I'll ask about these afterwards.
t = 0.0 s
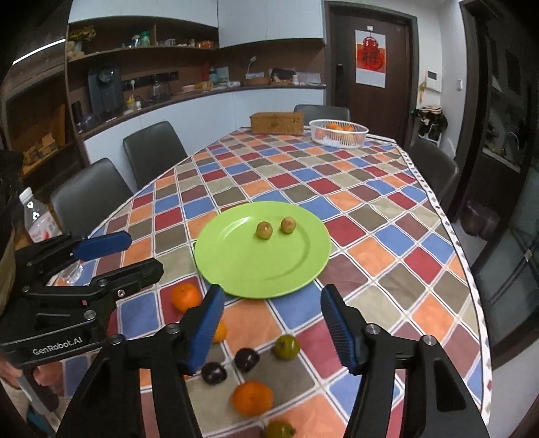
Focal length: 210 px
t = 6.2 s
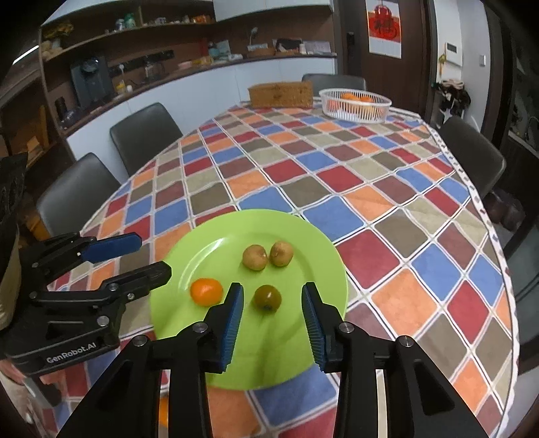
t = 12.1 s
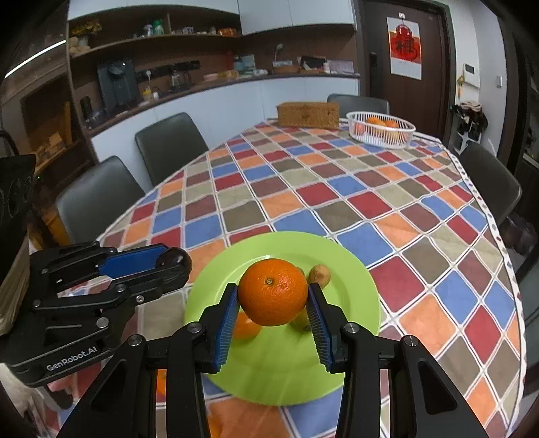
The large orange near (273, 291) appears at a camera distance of 10.4 cm.
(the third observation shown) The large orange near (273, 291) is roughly 3.9 cm across.
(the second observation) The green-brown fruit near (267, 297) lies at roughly 18.7 cm from the camera.
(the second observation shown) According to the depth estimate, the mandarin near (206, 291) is 19.6 cm from the camera.
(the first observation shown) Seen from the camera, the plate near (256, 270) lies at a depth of 30.4 cm.
